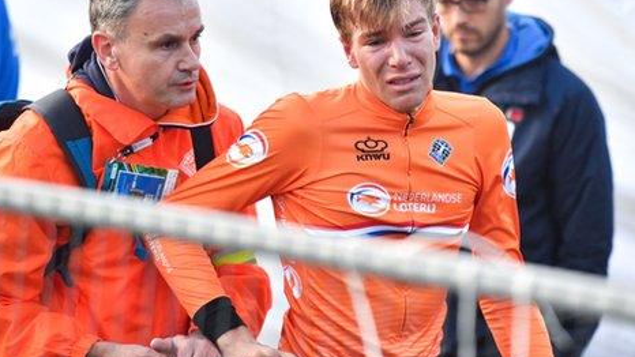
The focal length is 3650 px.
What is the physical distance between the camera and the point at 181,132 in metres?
7.31

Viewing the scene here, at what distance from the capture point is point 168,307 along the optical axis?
23.3ft

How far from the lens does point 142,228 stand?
4679mm

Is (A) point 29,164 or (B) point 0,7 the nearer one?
(A) point 29,164

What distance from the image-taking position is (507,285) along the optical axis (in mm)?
4456

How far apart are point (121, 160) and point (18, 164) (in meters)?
0.26

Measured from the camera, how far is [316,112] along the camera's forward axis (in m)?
7.17

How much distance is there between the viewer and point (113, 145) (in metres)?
7.04

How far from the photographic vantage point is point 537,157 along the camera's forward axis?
958cm

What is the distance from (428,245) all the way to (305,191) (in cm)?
26

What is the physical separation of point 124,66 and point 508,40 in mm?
2816

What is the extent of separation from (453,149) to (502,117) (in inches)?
10.2

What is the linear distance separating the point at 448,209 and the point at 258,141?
40 cm

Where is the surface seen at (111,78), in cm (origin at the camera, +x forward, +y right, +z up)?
(733, -41, 20)

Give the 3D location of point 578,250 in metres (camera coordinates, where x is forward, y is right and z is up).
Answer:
(9.59, 0.69, -0.19)

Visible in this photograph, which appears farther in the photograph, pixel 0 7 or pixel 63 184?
pixel 0 7

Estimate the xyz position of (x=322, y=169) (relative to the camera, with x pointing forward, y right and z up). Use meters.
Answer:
(7.11, 0.01, 0.02)

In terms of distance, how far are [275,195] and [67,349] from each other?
23.3 inches

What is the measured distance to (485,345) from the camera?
783cm

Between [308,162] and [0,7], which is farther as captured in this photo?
[0,7]
